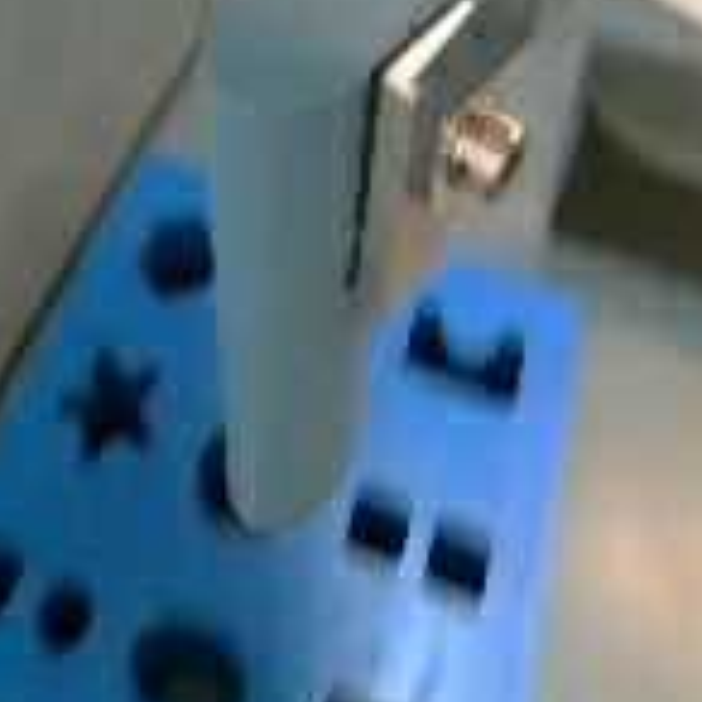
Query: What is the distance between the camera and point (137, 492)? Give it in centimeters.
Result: Approx. 30.1 cm
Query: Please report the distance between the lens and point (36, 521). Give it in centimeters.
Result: Approx. 29.1 cm
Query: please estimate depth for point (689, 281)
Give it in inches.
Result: Approx. 17.2 in
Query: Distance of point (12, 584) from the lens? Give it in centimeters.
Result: Approx. 30.5 cm
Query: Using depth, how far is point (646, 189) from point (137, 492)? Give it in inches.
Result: Approx. 11.3 in
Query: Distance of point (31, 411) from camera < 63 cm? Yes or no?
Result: Yes
